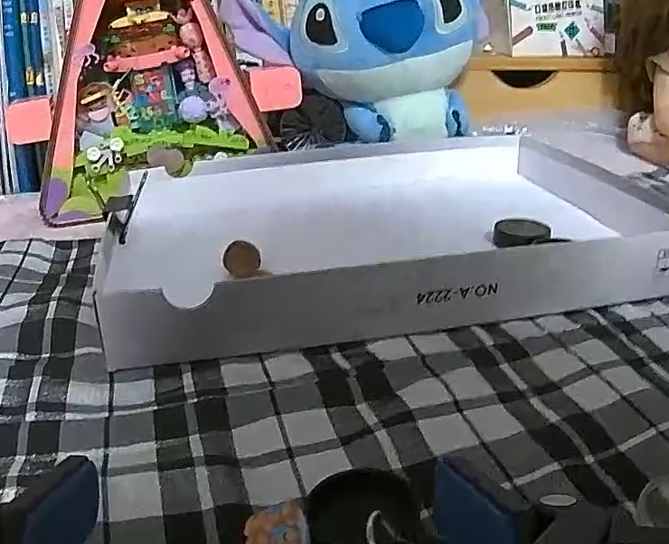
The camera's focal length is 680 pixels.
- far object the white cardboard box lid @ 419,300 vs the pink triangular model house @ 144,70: pink triangular model house
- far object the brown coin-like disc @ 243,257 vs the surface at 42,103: surface at 42,103
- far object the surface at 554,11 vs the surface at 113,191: surface at 554,11
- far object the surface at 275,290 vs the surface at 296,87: surface at 296,87
